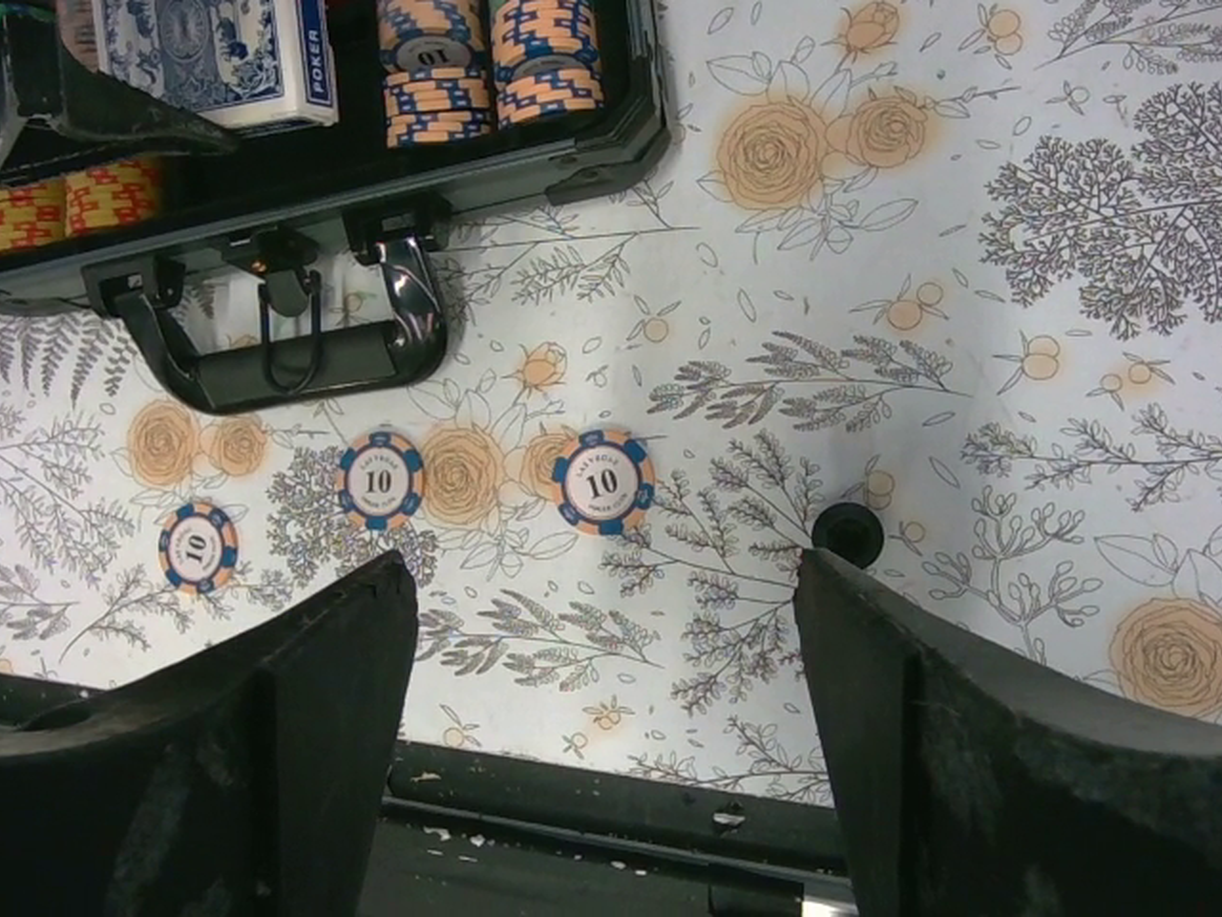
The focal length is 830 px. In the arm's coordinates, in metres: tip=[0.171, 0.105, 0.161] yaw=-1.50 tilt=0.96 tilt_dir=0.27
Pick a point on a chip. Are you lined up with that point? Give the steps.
Chip: at (379, 467)
Going straight down, the gripper lands at: (725, 540)
Offset right in the image ≈ -0.140 m
Offset up in the image ≈ 0.029 m
Image right, in the arm's axes = (cos(yaw), sin(yaw)) = (cos(-1.50), sin(-1.50)) = (0.071, -0.997)
Image up, in the arm's axes = (-sin(yaw), cos(yaw)) = (0.997, 0.071)
Move = offset right × image right + offset up × image up = -0.140 × (0.071, -0.997) + 0.029 × (0.997, 0.071) = (0.019, 0.142) m
Goal = tip + move = (0.171, 0.105) + (0.019, 0.142) = (0.190, 0.247) m
Distance to move = √(0.019² + 0.142²) = 0.143 m
Lined up (within 0.02 m)? 0.143 ≥ 0.02, so no
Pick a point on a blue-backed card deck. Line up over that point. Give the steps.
Blue-backed card deck: at (228, 58)
Going straight down, the gripper lands at: (725, 540)
Offset right in the image ≈ -0.152 m
Offset up in the image ≈ 0.161 m
Image right, in the arm's axes = (cos(yaw), sin(yaw)) = (cos(-1.50), sin(-1.50)) = (0.071, -0.997)
Image up, in the arm's axes = (-sin(yaw), cos(yaw)) = (0.997, 0.071)
Move = offset right × image right + offset up × image up = -0.152 × (0.071, -0.997) + 0.161 × (0.997, 0.071) = (0.150, 0.163) m
Goal = tip + move = (0.171, 0.105) + (0.150, 0.163) = (0.321, 0.268) m
Distance to move = √(0.150² + 0.163²) = 0.222 m
Lined up before moving (within 0.02 m)? 0.222 ≥ 0.02, so no
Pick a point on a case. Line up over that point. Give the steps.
Case: at (317, 191)
Going straight down, the gripper lands at: (725, 540)
Offset right in the image ≈ -0.142 m
Offset up in the image ≈ 0.128 m
Image right, in the arm's axes = (cos(yaw), sin(yaw)) = (cos(-1.50), sin(-1.50)) = (0.071, -0.997)
Image up, in the arm's axes = (-sin(yaw), cos(yaw)) = (0.997, 0.071)
Move = offset right × image right + offset up × image up = -0.142 × (0.071, -0.997) + 0.128 × (0.997, 0.071) = (0.118, 0.151) m
Goal = tip + move = (0.171, 0.105) + (0.118, 0.151) = (0.289, 0.256) m
Distance to move = √(0.118² + 0.151²) = 0.192 m
Lined up before moving (within 0.02 m)? 0.192 ≥ 0.02, so no
